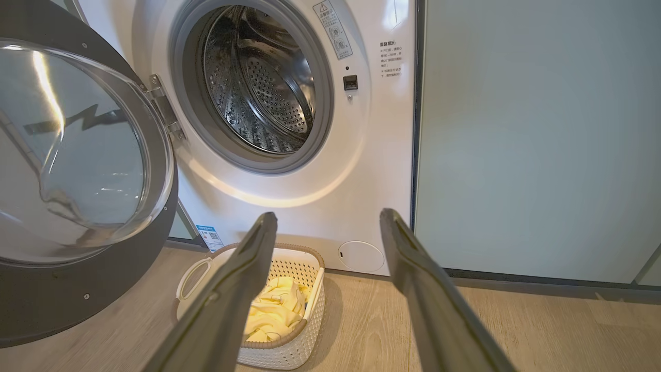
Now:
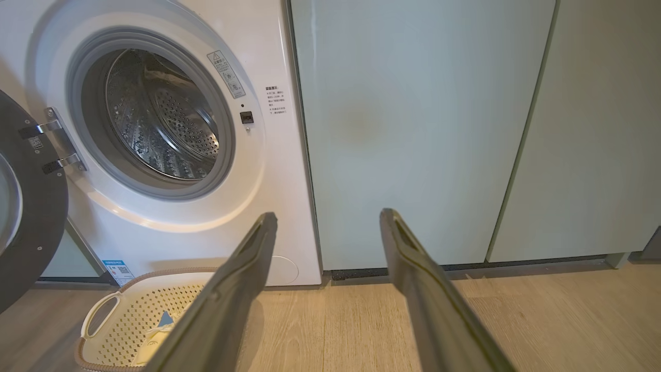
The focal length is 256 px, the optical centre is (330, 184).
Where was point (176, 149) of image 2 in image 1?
[263, 121]
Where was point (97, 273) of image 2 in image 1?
[191, 235]
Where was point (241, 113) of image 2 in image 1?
[345, 78]
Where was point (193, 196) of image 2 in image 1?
[283, 171]
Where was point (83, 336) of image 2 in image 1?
[178, 297]
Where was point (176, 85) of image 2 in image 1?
[267, 54]
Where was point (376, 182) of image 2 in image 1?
[504, 168]
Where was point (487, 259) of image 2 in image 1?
[637, 281]
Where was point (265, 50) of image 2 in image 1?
out of view
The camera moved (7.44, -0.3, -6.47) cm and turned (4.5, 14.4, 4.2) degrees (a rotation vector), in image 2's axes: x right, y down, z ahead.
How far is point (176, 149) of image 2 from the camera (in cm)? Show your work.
Match in image 1: (263, 121)
Lens distortion: small
Corrected for the turn = (263, 121) rotated by (-4.5, -14.4, -4.2) degrees = (185, 144)
Shift in x = 185 - 176 = 9 px, too small to triangulate
Estimated depth ≈ 83.6 cm
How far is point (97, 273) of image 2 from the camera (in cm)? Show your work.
Match in image 1: (191, 235)
Lens distortion: too large to triangulate
Estimated depth ≈ 69.1 cm
